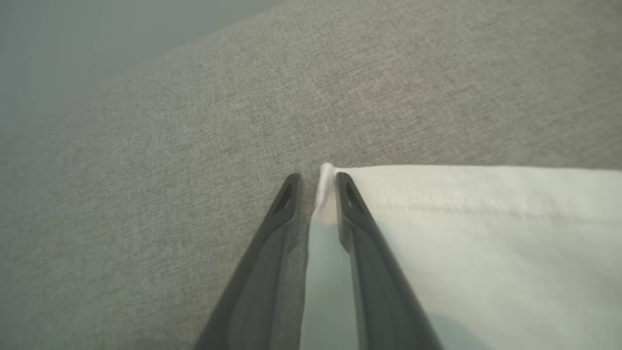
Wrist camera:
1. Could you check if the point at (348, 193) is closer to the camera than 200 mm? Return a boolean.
True
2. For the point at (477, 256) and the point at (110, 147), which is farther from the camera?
The point at (110, 147).
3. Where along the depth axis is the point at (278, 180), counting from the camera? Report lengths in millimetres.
105 mm.
